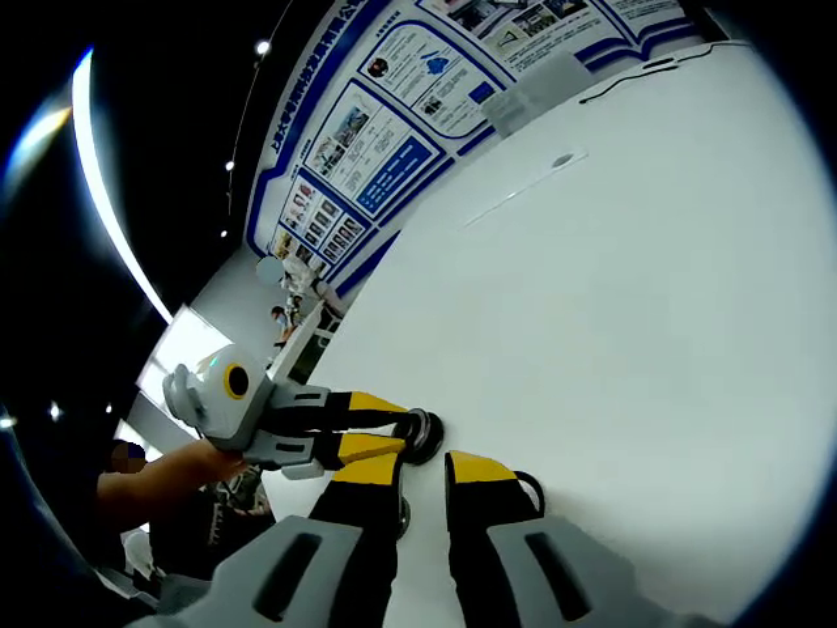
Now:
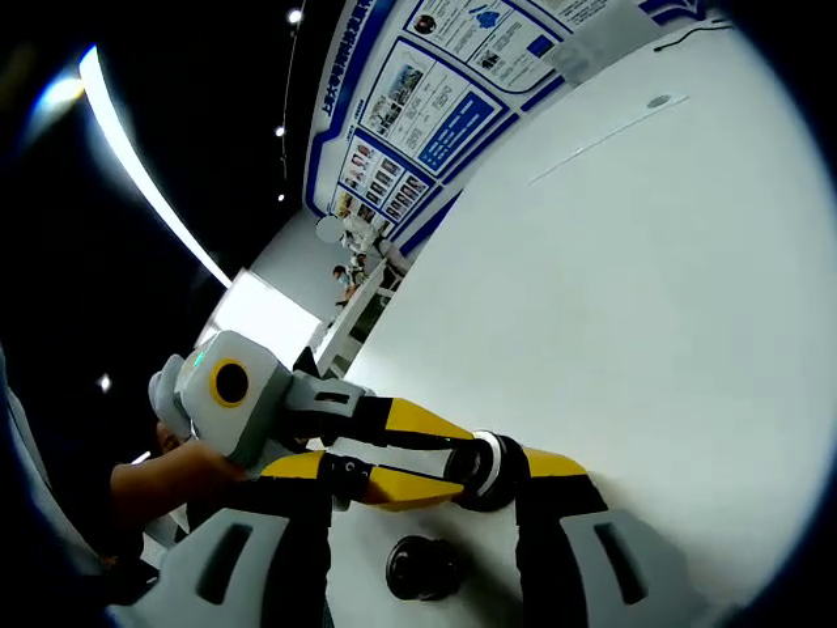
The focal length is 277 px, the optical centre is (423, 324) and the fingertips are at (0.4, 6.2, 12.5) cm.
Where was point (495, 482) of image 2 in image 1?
[425, 441]
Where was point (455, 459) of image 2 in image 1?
[397, 427]
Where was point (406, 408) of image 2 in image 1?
[361, 397]
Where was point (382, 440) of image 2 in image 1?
[347, 423]
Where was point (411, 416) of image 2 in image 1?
[365, 401]
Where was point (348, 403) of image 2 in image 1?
[320, 398]
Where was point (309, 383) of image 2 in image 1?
[289, 388]
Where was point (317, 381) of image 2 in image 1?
[296, 389]
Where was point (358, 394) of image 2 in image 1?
[327, 392]
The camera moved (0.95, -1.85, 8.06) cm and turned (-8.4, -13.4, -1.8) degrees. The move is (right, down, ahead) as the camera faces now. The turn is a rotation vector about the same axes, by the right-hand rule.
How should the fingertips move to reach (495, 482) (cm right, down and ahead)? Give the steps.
In image 1: (425, 441)
Lens distortion: too large to triangulate
Depth ≈ 10.8 cm
Right of the camera ≈ 3.2 cm
Down from the camera ≈ 7.1 cm
Offset = (right, down, depth) - fingertips = (3.2, 7.1, 10.8) - (0.4, 6.2, 12.5) = (2.8, 0.9, -1.7) cm
Would the fingertips close on that exact spot? maybe
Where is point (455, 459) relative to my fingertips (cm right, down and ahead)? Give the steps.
In image 1: (397, 427)
Lens distortion: small
With the camera's turn undone = (397, 427) rotated by (8.4, 13.4, 1.8) degrees = (459, 383)
Disparity in y = 383 - 459 = -76 px
Pixels from centre = 383 - 324 = 59 px
Depth = (focal length × move down - pixels from centre × move ahead) / disparity = (277 × (-1.85) - 59 × 8.06) / (-76) = (-512.45 - 475.54) / (-76) = -987.99 / (-76) = 13.0 cm
Right of the camera ≈ 1.6 cm
Down from the camera ≈ 7.0 cm
Offset = (right, down, depth) - fingertips = (1.6, 7.0, 13.0) - (0.4, 6.2, 12.5) = (1.2, 0.8, 0.5) cm
Would the fingertips close on that exact spot? yes
